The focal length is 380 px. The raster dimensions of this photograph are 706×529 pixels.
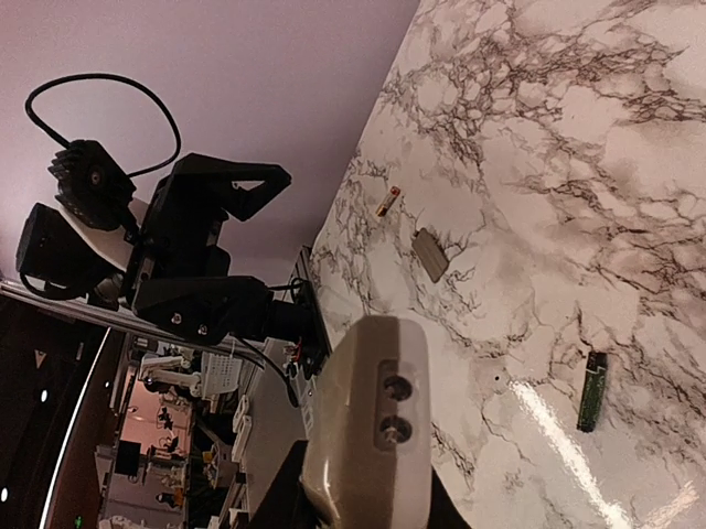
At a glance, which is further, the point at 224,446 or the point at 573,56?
the point at 224,446

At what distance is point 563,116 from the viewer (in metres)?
0.229

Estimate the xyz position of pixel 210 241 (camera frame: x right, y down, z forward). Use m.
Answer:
(-0.100, -0.015, 0.271)

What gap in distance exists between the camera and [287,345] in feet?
2.328

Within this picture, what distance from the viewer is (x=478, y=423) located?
237 mm

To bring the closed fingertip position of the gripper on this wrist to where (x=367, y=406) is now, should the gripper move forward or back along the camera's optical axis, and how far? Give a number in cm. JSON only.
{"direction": "back", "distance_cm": 3.4}

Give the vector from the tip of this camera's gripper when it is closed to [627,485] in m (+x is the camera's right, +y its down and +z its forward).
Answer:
(0.135, 0.058, 0.033)

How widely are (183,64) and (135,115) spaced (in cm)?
12.4

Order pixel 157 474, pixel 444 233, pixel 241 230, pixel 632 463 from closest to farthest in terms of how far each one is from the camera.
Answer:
1. pixel 632 463
2. pixel 444 233
3. pixel 241 230
4. pixel 157 474

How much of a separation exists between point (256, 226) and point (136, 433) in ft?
11.443

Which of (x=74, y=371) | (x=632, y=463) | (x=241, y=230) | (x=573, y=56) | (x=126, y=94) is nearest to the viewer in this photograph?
(x=632, y=463)

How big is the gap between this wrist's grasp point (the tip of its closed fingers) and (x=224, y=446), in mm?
2577

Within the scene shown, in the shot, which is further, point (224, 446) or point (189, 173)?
point (224, 446)

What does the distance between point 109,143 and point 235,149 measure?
0.797 ft

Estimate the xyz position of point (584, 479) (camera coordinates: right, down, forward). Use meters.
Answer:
(0.126, 0.115, 0.150)

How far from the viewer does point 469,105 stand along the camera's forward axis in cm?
34.6

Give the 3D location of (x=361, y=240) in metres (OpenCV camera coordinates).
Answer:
(0.023, -0.028, 0.514)

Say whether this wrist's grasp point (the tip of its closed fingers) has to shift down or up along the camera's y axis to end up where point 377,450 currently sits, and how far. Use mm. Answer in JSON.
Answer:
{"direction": "up", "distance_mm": 22}

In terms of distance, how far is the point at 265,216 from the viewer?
0.730 m

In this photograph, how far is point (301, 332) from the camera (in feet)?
1.934

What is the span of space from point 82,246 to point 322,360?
0.371m

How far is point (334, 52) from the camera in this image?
2.005 feet

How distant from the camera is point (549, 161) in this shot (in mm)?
236

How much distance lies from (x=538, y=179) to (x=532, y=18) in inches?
6.77

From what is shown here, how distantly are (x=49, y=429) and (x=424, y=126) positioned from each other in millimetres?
5428

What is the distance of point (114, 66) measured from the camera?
526 mm

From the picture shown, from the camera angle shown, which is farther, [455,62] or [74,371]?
[74,371]
